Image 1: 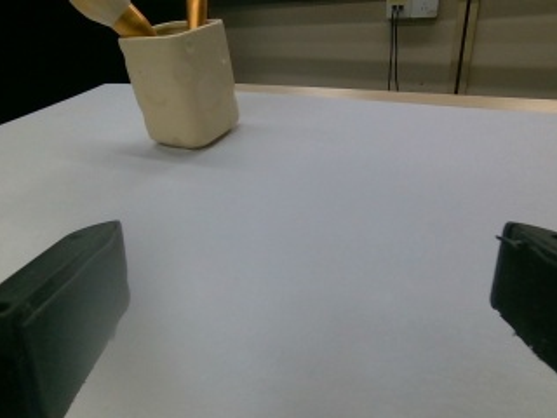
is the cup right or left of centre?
left
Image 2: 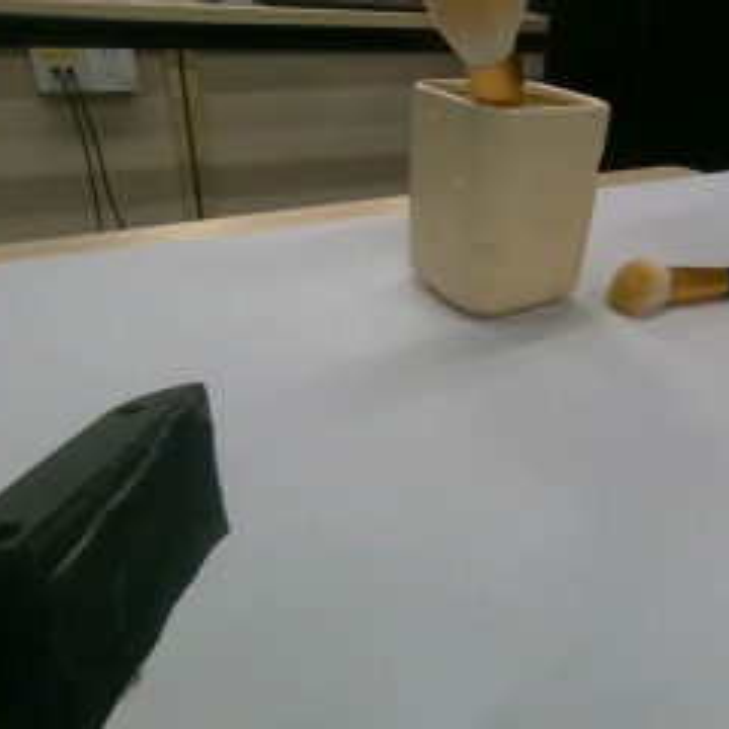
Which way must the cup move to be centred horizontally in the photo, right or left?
left
